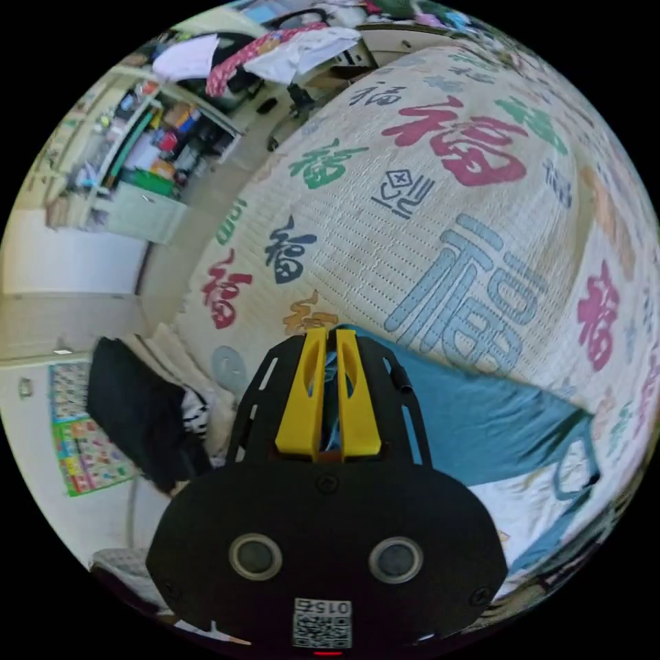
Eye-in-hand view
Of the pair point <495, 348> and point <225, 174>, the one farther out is point <225, 174>.
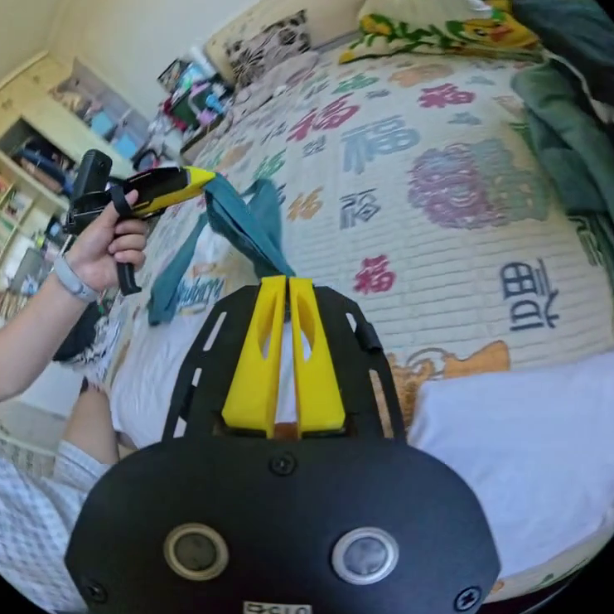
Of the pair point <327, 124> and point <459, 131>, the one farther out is point <327, 124>.
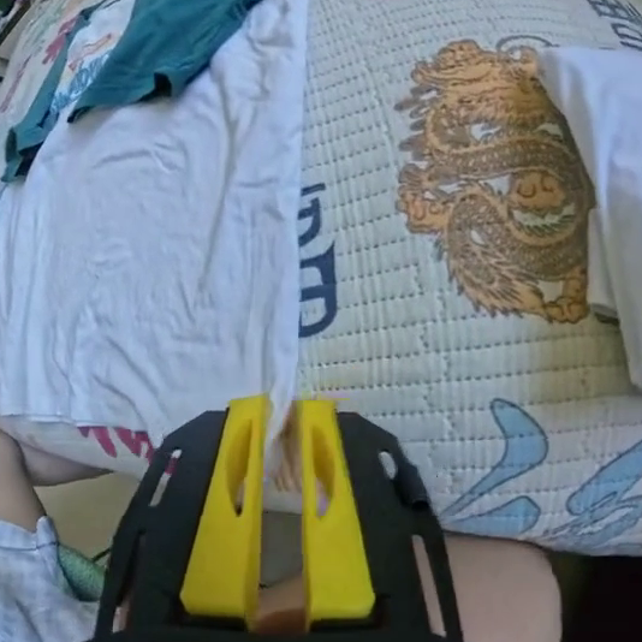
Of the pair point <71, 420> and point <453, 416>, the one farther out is point <71, 420>.
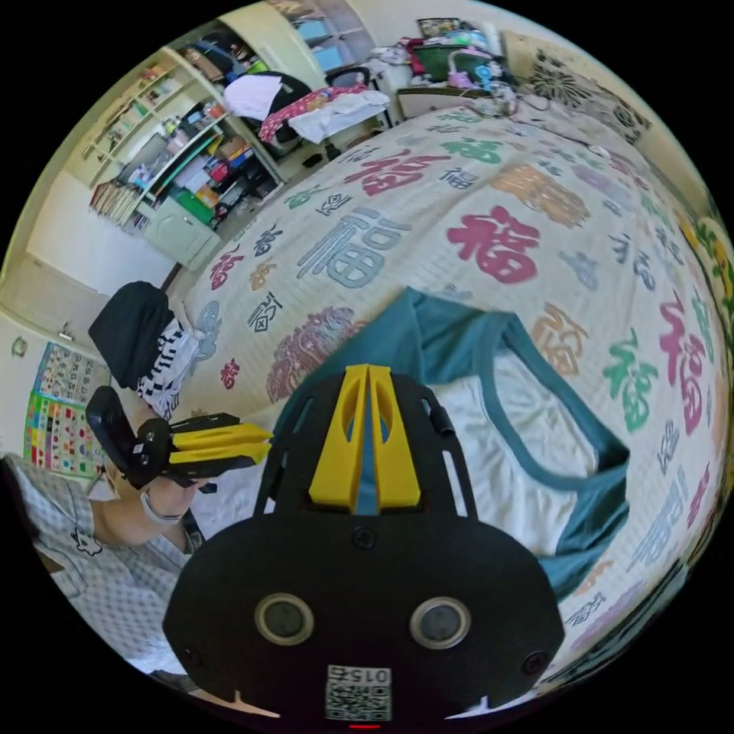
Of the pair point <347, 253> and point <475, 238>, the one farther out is point <347, 253>.
